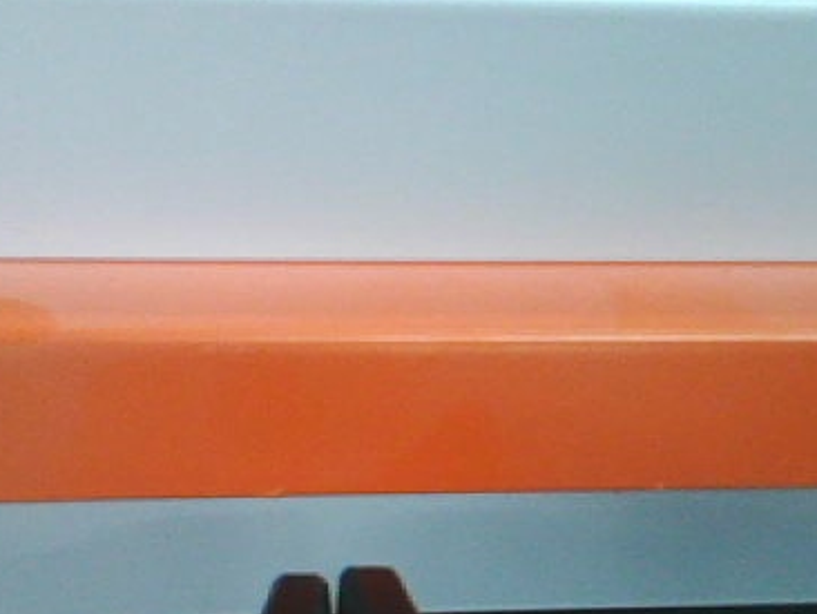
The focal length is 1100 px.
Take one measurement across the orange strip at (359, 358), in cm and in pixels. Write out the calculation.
Physical size ≈ 3.3 cm
Endpoints: (359, 264), (359, 492)
Size in the image = 492 - 264 = 228 px
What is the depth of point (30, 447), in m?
0.14
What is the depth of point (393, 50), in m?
0.14
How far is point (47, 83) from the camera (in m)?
0.14
